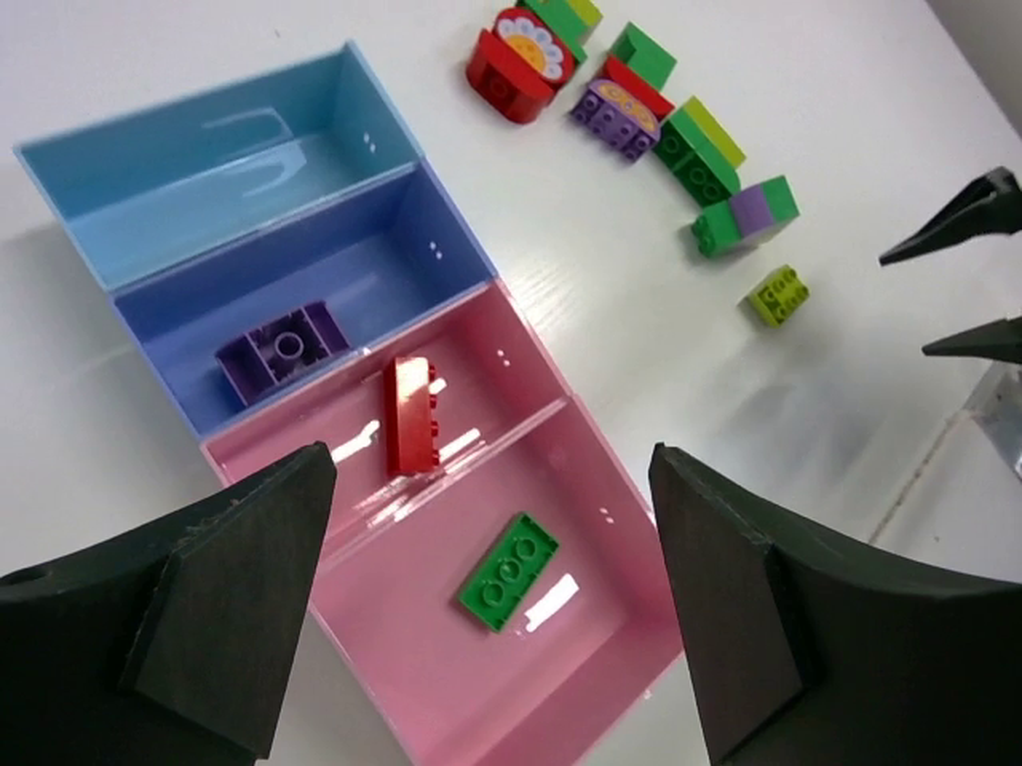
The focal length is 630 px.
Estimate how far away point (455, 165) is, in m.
0.424
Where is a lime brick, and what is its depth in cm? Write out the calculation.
Pixel: (693, 107)
Endpoints: (687, 100), (742, 163)
Span in pixels = sqrt((742 - 687)**2 + (163 - 100)**2) = 84 px
Real span ~ 6.3 cm
Depth = focal length * real span / span in pixels = 630 * 6.3 / 84 = 47.2 cm
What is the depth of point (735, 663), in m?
0.096
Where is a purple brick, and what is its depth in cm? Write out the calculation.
Pixel: (281, 350)
Endpoints: (229, 379), (332, 321)
Span in pixels = sqrt((332 - 229)**2 + (379 - 321)**2) = 118 px
Real span ~ 6.0 cm
Depth = focal length * real span / span in pixels = 630 * 6.0 / 118 = 32.0 cm
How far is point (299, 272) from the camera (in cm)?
36.6
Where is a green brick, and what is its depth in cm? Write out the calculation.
Pixel: (502, 581)
Endpoints: (476, 616), (540, 527)
Span in pixels = sqrt((540 - 476)**2 + (616 - 527)**2) = 110 px
Real span ~ 6.3 cm
Depth = focal length * real span / span in pixels = 630 * 6.3 / 110 = 36.1 cm
